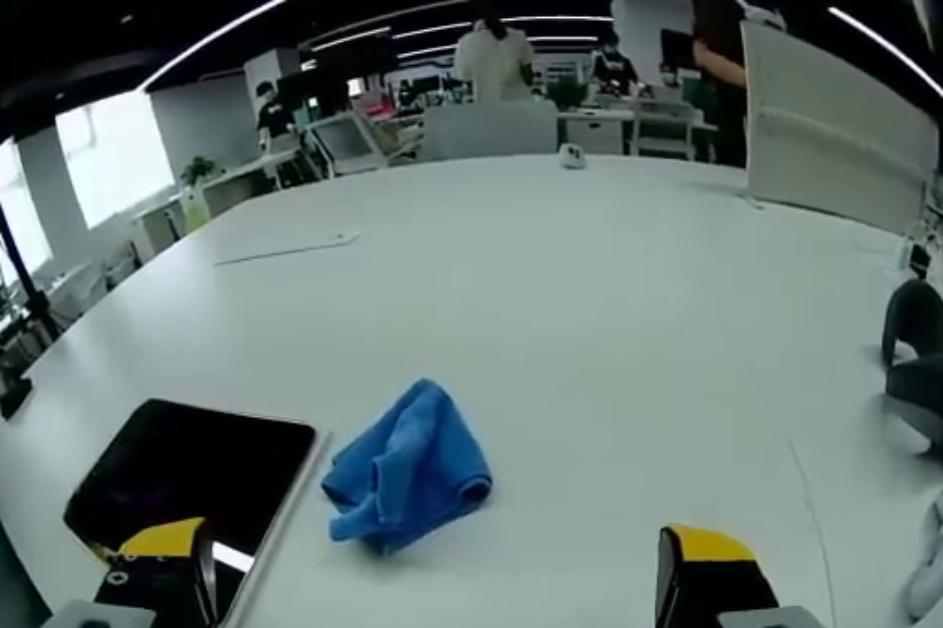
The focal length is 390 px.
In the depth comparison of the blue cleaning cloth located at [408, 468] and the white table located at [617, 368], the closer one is the blue cleaning cloth.
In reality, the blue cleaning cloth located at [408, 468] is 0.086 metres wide.
